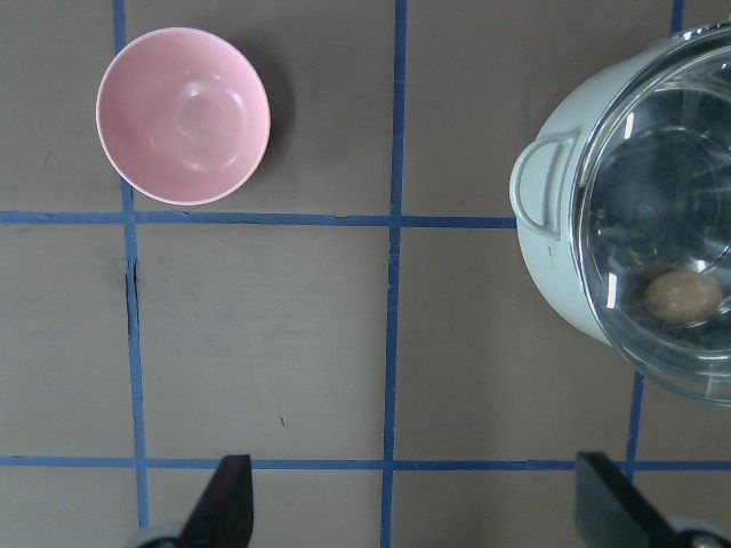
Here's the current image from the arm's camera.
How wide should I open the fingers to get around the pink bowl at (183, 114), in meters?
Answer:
0.134 meters
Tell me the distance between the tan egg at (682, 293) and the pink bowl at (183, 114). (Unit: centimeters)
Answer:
44.1 centimeters
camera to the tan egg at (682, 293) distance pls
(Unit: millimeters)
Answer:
423 millimeters
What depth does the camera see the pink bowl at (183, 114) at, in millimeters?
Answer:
457 millimeters
